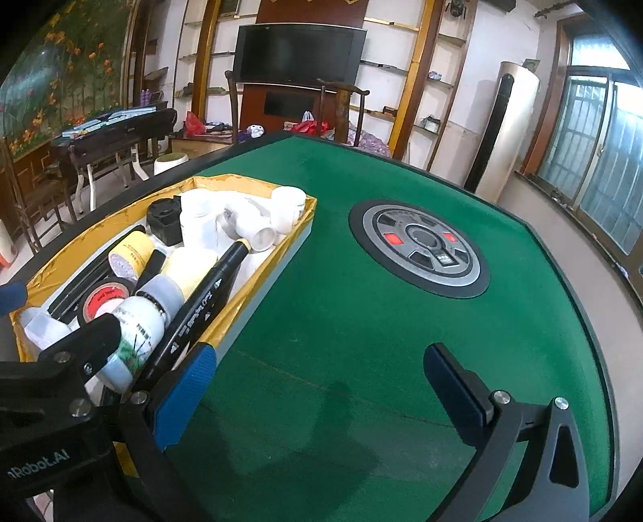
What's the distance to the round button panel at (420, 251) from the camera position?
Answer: Approximately 31.4 centimeters.
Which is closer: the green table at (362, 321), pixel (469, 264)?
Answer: The green table at (362, 321) is closest.
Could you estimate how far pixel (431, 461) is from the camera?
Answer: About 12.3 centimeters.
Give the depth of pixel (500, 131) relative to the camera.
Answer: 128.8 centimeters.
